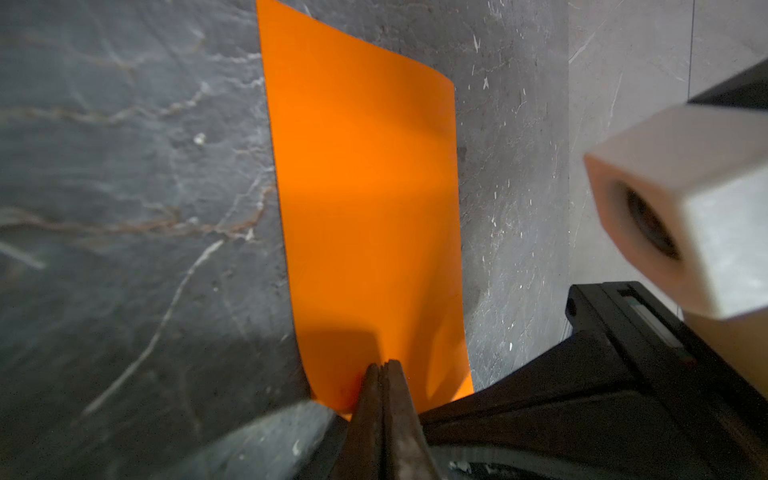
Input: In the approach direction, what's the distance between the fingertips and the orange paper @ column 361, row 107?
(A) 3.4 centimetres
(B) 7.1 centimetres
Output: A
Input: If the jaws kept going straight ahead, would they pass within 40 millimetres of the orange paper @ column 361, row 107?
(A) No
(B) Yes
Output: A
